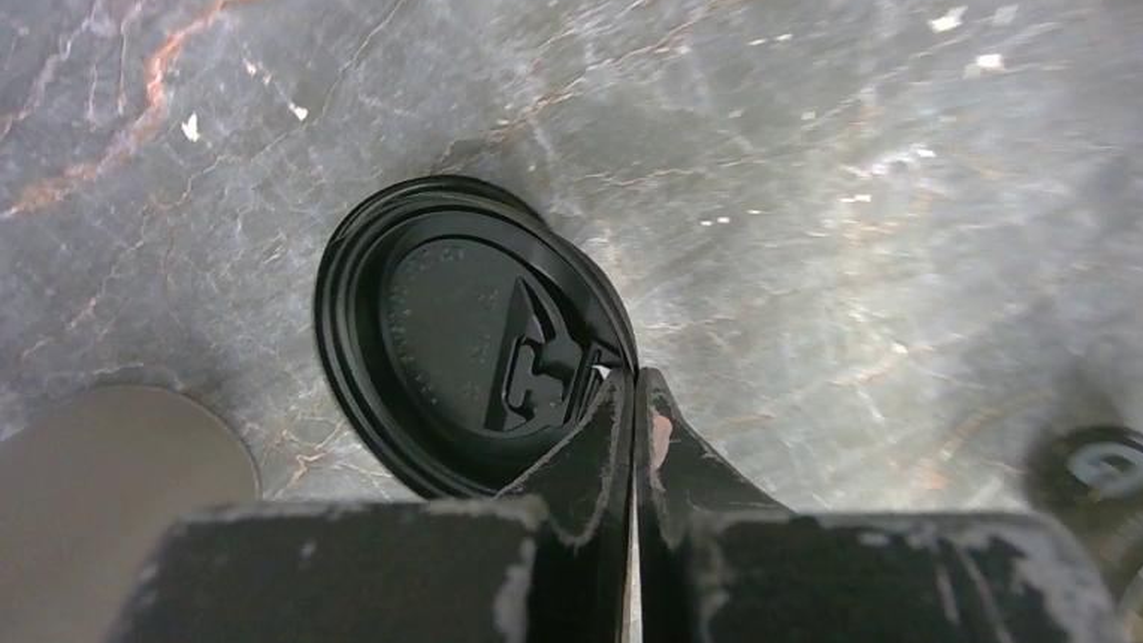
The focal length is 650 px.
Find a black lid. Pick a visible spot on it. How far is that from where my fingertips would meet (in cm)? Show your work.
Where the fingertips would meet: pixel (635, 380), depth: about 14.9 cm
Black lid: pixel (472, 320), depth: about 25.6 cm
Forward = object depth - fingertip depth = 25.6 - 14.9 = 10.7 cm
Right of the fingertips: about -6.6 cm
Down from the fingertips: about -1.0 cm
Total distance = sqrt(forward^2 + right^2 + down^2) = sqrt(10.7^2 + (-6.6)^2 + (-1.0)^2) = 12.6 cm
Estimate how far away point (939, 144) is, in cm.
27.2
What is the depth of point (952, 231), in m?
0.284
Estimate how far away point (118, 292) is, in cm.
29.6
